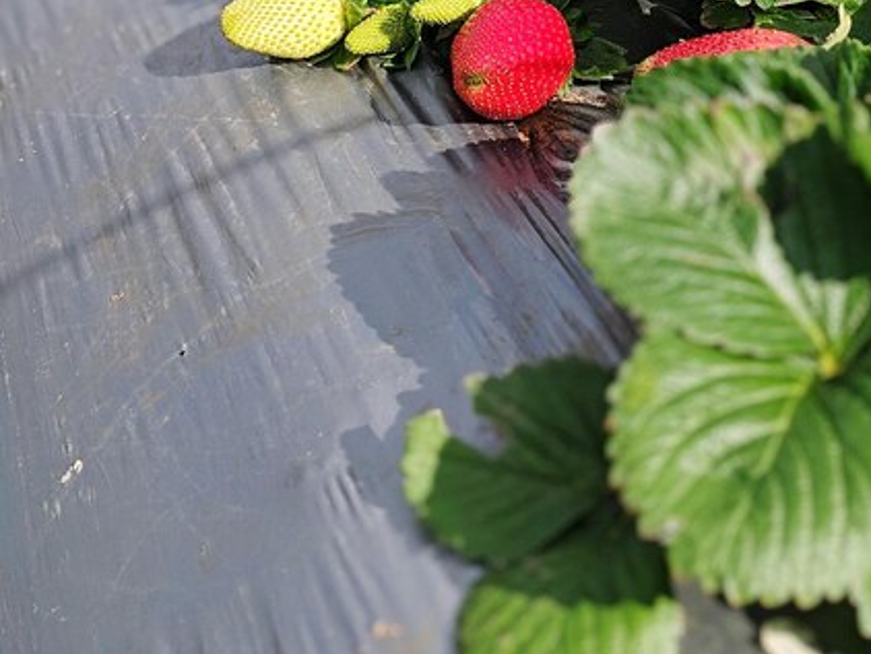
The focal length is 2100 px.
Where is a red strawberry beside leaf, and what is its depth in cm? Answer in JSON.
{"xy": [723, 46], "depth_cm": 51.6}
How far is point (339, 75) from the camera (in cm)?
57.7
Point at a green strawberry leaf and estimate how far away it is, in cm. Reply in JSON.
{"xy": [772, 461], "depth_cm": 42.8}
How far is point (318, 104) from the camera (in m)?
0.569
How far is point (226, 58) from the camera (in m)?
0.595
